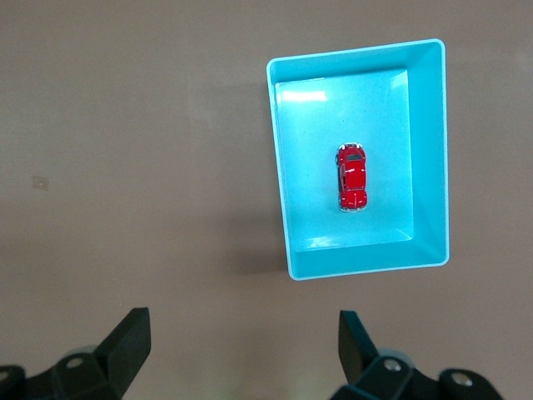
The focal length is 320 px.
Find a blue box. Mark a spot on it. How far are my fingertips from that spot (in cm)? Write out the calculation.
Where the fingertips would meet: pixel (247, 318), depth ≈ 16.4 cm
Blue box: pixel (378, 97), depth ≈ 53.5 cm
Forward = object depth − fingertip depth = 53.5 − 16.4 = 37.1 cm
Right of the fingertips ≈ 19.4 cm
Down from the fingertips ≈ -23.2 cm
Total distance = √(forward² + right² + down²) = √(37.1² + 19.4² + (-23.2)²) = 47.9 cm
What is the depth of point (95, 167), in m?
0.567
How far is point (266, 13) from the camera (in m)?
0.519
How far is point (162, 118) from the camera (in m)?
0.550
